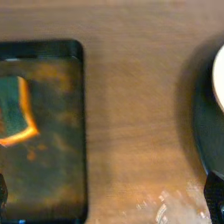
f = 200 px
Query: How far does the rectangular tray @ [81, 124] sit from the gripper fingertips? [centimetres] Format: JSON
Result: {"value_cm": 22.2}
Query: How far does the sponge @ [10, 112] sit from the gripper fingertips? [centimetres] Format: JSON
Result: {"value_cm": 24.0}
